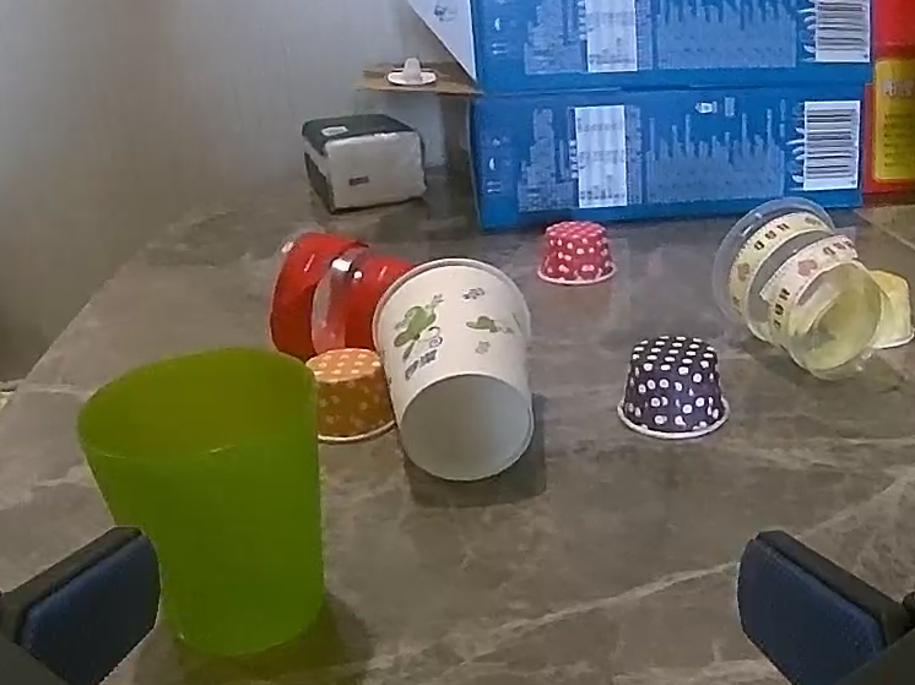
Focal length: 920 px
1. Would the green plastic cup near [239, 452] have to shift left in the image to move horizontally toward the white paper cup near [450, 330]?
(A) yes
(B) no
B
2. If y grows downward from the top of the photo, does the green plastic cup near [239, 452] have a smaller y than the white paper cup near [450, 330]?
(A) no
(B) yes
A
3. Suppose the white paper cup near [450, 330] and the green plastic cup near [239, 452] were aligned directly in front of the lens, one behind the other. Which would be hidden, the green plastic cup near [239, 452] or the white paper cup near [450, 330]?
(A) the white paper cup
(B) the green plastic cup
A
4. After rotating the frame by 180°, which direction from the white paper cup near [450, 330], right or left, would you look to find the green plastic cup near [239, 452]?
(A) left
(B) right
B
